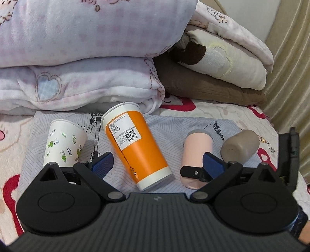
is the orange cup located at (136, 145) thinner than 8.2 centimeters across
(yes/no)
Yes
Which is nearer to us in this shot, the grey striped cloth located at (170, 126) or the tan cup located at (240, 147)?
tan cup
